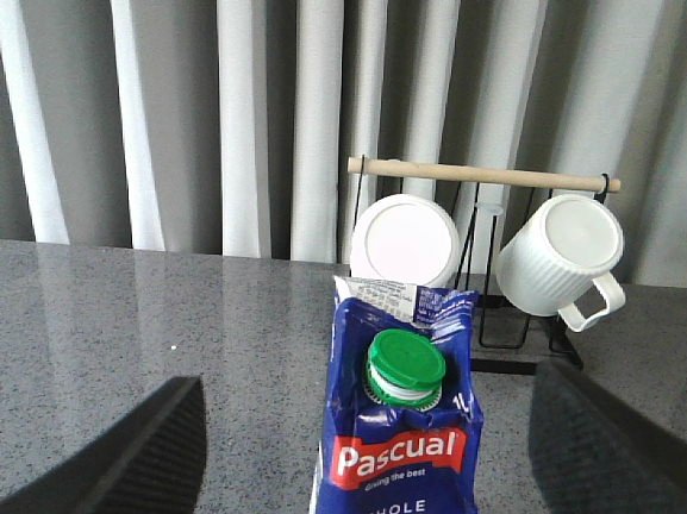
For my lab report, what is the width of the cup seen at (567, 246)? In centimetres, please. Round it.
10 cm
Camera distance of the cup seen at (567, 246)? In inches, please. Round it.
18 in
